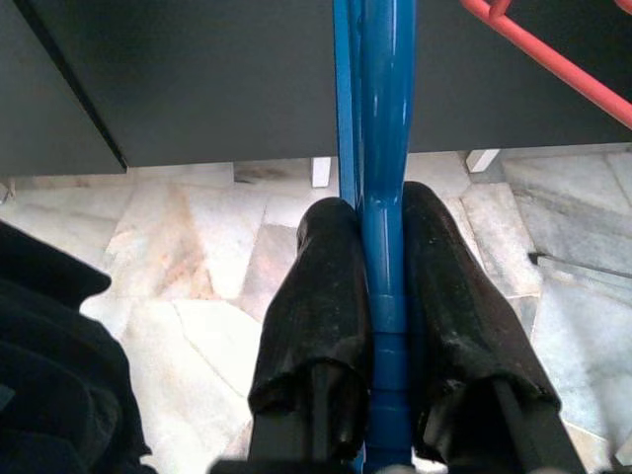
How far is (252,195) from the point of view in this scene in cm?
93.5

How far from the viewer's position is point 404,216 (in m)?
0.080

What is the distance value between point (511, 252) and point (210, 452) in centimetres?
73.3

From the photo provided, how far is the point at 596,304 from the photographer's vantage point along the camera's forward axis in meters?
0.853

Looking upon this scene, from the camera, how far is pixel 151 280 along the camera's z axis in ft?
2.741

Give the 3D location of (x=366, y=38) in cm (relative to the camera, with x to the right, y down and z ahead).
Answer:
(0.8, -3.2, 6.7)

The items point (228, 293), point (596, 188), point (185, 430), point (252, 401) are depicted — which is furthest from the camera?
point (596, 188)

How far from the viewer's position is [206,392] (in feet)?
2.416

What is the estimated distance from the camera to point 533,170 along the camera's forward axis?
1011mm

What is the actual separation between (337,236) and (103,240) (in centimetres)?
93.2

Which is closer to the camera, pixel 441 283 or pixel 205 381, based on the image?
pixel 441 283

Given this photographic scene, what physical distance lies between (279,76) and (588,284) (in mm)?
789

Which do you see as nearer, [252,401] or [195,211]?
[252,401]

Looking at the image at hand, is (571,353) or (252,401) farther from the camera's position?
(571,353)

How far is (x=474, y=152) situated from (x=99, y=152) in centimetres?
79.2

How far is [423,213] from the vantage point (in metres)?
0.079

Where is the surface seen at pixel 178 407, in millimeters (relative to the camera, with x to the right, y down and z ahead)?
(-257, 323, 722)

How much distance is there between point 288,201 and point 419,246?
2.851 ft

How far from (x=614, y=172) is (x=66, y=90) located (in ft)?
3.903

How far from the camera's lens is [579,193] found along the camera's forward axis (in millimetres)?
987

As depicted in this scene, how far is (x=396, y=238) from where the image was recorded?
0.248 feet

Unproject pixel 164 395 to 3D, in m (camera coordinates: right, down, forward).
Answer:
(-0.286, 0.306, 0.731)

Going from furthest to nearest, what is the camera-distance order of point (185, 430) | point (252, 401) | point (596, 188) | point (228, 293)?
point (596, 188), point (228, 293), point (185, 430), point (252, 401)
